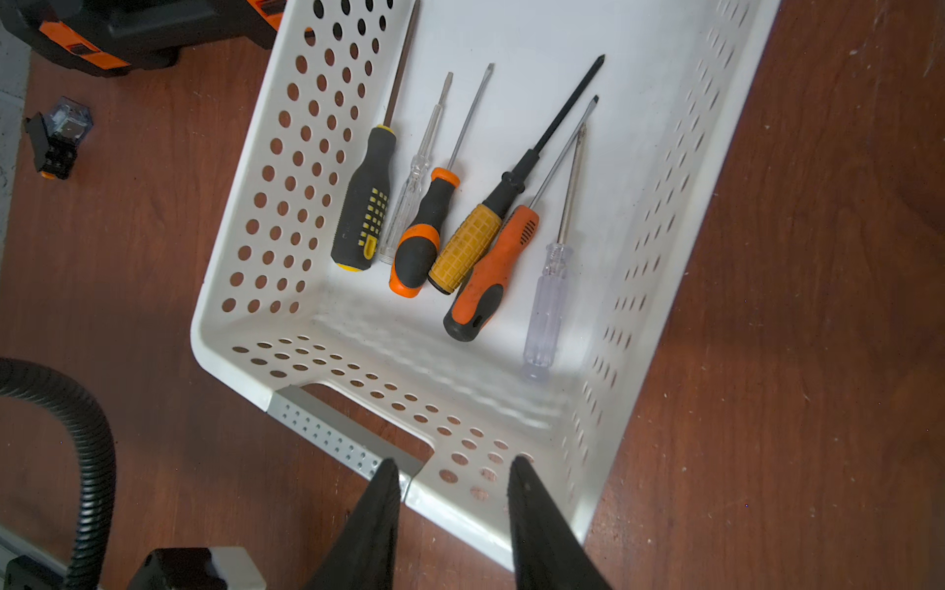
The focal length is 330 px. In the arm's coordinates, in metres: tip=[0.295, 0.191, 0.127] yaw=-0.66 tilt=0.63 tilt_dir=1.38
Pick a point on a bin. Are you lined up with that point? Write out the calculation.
Bin: pixel (638, 153)
Spot straight below the gripper: (511, 390)
Offset right in the image ≈ 0.077 m
Offset up in the image ≈ 0.131 m
Image right, in the arm's axes = (cos(yaw), sin(yaw)) = (cos(-0.66), sin(-0.66)) = (0.790, -0.613)
Image up, in the arm's axes = (-sin(yaw), cos(yaw)) = (0.613, 0.790)
Move = offset right × image right + offset up × image up = 0.077 × (0.790, -0.613) + 0.131 × (0.613, 0.790) = (0.141, 0.056) m
Goal = tip + move = (0.295, 0.191) + (0.141, 0.056) = (0.436, 0.247) m
Length of the move = √(0.141² + 0.056²) = 0.152 m
Lined up (within 0.02 m)? 0.152 ≥ 0.02, so no
